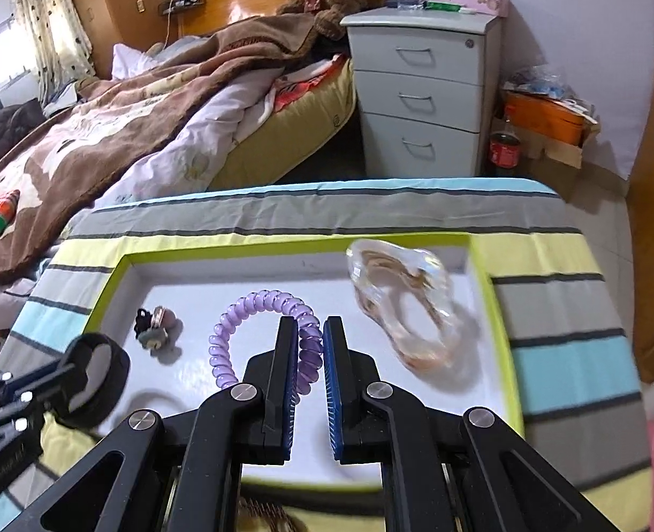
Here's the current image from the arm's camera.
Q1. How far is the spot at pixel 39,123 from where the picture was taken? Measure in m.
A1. About 1.455 m

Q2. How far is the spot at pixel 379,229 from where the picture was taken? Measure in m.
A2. About 0.268 m

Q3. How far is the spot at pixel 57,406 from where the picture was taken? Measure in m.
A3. About 0.126 m

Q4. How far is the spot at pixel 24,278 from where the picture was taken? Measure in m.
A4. About 0.387 m

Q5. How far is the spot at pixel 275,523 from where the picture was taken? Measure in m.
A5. About 0.133 m

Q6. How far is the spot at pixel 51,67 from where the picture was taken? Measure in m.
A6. About 1.447 m

